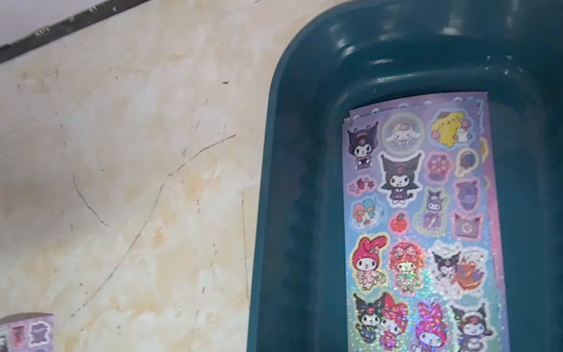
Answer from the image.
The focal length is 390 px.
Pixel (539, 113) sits 21 cm from the camera.
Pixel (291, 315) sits 22 cm from the camera.
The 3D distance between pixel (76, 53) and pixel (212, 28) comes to 15 cm.
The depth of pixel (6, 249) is 39 cm.
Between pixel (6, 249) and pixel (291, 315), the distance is 31 cm.
